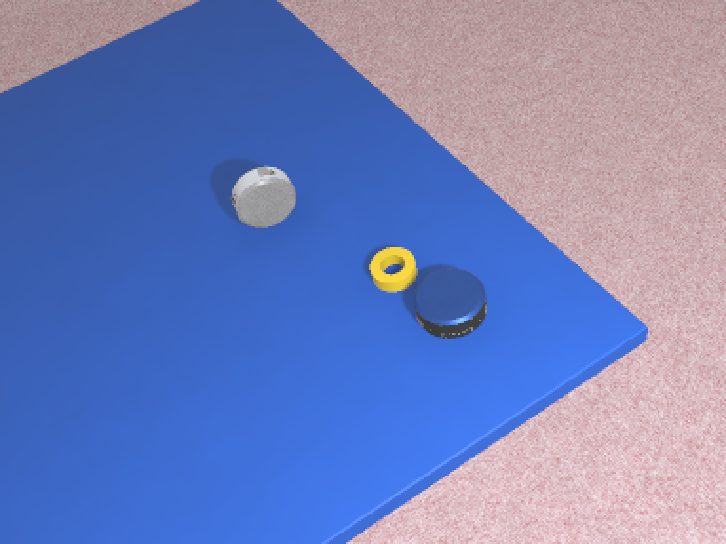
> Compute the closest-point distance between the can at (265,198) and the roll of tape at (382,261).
6.1 inches
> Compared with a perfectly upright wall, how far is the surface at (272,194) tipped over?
0 degrees
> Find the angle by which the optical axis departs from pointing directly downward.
41 degrees
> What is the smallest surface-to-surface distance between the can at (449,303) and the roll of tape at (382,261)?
1.0 inches
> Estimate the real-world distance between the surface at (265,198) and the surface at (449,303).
12.1 inches
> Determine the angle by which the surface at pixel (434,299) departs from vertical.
90 degrees
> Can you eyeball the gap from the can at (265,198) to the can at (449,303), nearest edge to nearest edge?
9.3 inches
